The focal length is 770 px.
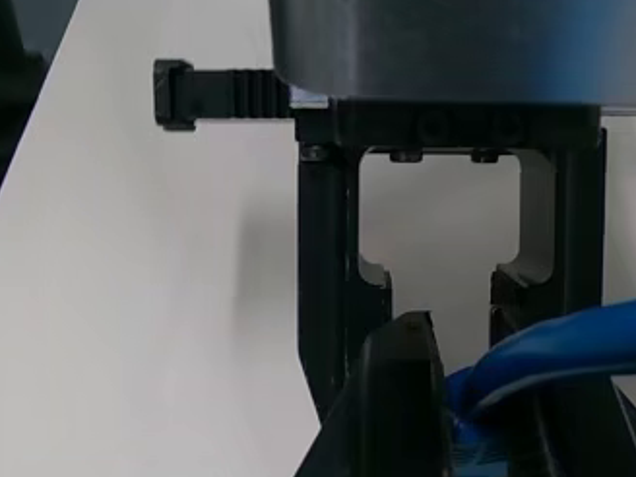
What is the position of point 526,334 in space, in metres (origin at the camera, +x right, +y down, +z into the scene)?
(0.020, 0.009, 0.070)

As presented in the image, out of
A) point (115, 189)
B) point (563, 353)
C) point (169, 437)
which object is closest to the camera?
point (563, 353)

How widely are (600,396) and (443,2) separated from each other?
40 millimetres

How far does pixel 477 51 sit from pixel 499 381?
0.103ft

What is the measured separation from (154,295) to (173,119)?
0.05 metres

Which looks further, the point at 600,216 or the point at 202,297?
the point at 202,297

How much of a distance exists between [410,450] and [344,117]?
5.5 centimetres

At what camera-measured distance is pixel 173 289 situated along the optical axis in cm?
17.3

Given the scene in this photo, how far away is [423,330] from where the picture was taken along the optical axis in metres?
0.09

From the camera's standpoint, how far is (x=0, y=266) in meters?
0.18

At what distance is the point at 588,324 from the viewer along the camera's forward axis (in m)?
0.06

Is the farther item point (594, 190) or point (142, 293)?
point (142, 293)

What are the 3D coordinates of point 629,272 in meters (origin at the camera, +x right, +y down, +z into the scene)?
(0.070, 0.008, 0.167)

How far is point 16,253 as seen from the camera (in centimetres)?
18.3

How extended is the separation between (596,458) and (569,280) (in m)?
0.06

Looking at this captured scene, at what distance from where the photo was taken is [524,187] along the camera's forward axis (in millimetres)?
130

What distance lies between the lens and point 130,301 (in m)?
0.17

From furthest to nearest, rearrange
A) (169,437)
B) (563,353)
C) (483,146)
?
(169,437) > (483,146) > (563,353)

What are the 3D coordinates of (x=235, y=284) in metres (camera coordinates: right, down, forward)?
(-0.018, 0.010, 0.172)

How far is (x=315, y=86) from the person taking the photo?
70 mm

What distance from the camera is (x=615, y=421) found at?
0.07 metres

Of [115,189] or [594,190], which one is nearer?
[594,190]
